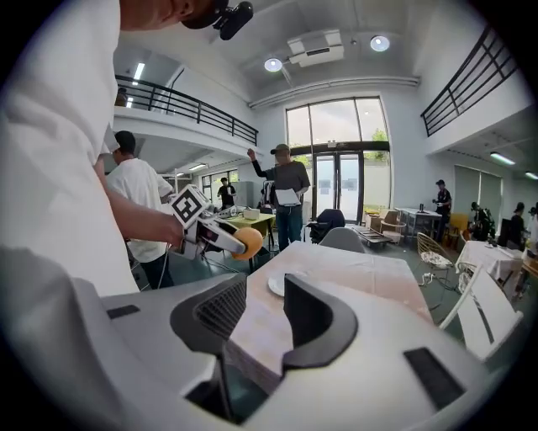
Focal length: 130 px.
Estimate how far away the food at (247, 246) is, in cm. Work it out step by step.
Physical span ≈ 7.3 cm
Opposite edges: (247, 259), (248, 226)
Span in pixels = √((248 − 247)² + (259 − 226)²) = 33 px
Depth = focal length × physical span / span in pixels = 130 × 7.3 / 33 = 28.8 cm
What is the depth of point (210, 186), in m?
6.18
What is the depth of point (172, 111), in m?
2.20
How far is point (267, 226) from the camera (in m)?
1.96
